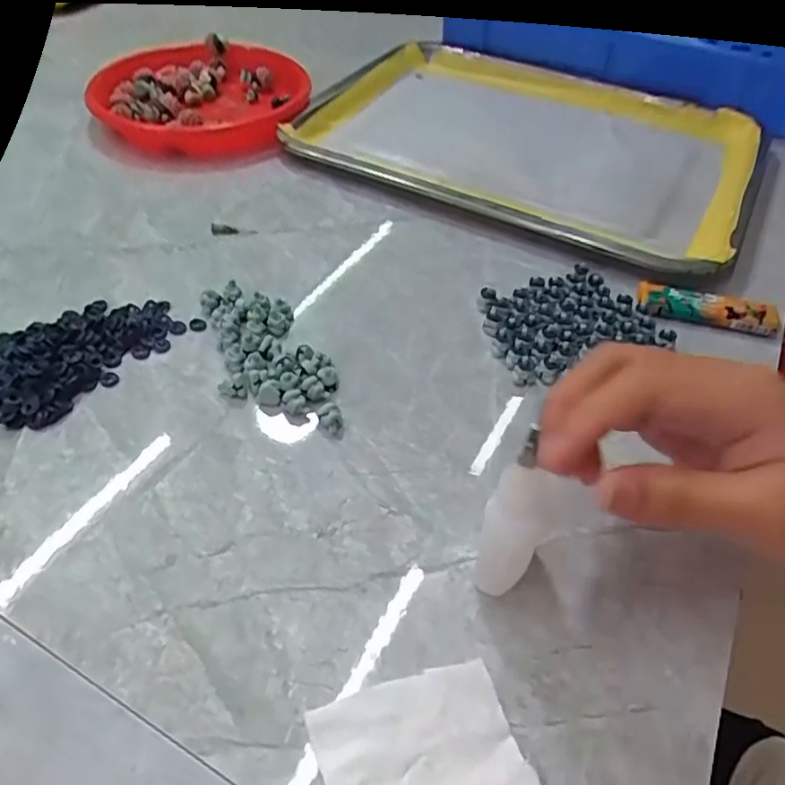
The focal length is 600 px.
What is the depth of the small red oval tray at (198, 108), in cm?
50.4
